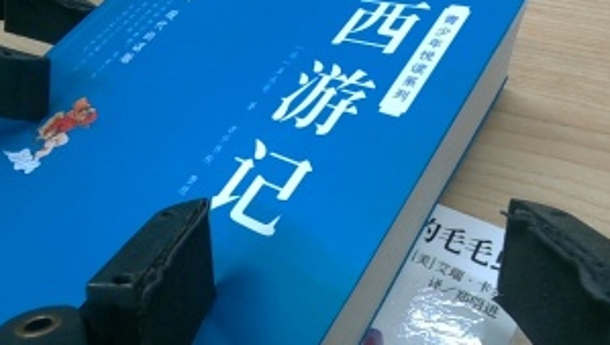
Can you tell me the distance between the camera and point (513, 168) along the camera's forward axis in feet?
0.491

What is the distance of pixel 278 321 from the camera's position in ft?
0.281

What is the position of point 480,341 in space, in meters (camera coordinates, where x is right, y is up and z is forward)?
(0.046, -0.044, 0.111)

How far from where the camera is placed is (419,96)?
0.391ft

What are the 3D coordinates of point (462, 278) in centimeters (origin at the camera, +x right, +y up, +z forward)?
(4.4, -3.0, 12.2)

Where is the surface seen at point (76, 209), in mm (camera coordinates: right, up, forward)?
(-63, -10, 124)

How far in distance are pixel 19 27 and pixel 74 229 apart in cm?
14.3

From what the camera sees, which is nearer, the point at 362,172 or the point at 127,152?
the point at 362,172

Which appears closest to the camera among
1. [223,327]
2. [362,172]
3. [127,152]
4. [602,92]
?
[223,327]

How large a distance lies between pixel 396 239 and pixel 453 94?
4.2cm

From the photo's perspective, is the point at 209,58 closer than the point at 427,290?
No

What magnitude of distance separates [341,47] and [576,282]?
97mm

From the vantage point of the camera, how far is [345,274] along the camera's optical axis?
90mm

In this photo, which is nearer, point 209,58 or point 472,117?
point 472,117

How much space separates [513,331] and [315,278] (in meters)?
0.060

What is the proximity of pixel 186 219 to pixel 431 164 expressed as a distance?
0.060 meters

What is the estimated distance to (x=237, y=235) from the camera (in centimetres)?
10.7

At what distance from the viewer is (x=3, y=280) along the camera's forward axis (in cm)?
11.5

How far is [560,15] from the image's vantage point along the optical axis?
7.21 inches

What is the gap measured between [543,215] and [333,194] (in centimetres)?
4.8

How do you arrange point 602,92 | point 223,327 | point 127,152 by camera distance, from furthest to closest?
1. point 602,92
2. point 127,152
3. point 223,327

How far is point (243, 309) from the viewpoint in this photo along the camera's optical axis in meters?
0.089

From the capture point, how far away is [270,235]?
0.101 metres
